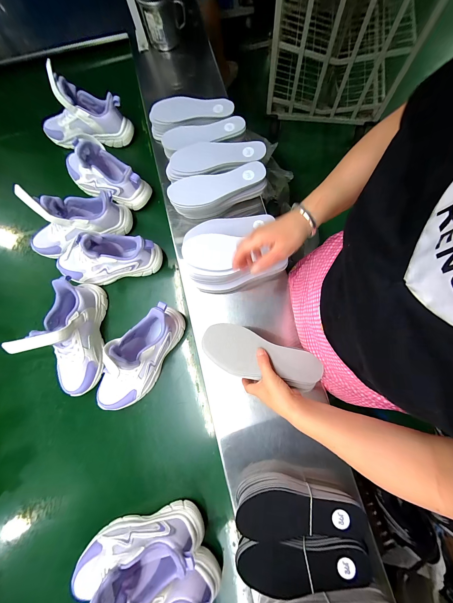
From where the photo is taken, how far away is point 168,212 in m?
0.570

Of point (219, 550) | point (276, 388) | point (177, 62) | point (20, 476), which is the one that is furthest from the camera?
point (177, 62)

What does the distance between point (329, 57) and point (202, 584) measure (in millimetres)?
1807

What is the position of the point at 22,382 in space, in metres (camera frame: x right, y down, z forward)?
(-0.471, 0.187, 0.552)

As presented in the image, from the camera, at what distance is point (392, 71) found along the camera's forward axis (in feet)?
3.324

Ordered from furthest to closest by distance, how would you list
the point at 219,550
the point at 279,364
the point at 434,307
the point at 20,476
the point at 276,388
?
the point at 20,476
the point at 219,550
the point at 279,364
the point at 276,388
the point at 434,307

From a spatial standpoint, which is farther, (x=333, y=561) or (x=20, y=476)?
(x=20, y=476)

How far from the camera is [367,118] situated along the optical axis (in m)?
1.226

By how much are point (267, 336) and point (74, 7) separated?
1.582 m

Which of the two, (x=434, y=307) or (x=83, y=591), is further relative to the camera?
(x=83, y=591)

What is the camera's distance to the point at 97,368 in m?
0.503

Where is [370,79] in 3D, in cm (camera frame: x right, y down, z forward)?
(74.3, -114.5, 113.3)

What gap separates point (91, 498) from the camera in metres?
0.480

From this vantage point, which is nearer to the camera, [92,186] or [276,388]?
[276,388]

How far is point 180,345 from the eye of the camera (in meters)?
0.535

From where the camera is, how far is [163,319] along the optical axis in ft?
1.500

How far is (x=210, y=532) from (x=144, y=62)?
4.078 feet

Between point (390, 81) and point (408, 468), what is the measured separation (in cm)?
158.4

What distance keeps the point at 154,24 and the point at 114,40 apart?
206 millimetres

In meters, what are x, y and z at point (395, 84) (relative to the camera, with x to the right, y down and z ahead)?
(0.800, -1.024, 1.032)

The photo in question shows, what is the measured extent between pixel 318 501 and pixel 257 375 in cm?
23.0

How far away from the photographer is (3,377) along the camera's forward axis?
22.09 inches

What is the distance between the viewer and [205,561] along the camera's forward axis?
41.6cm
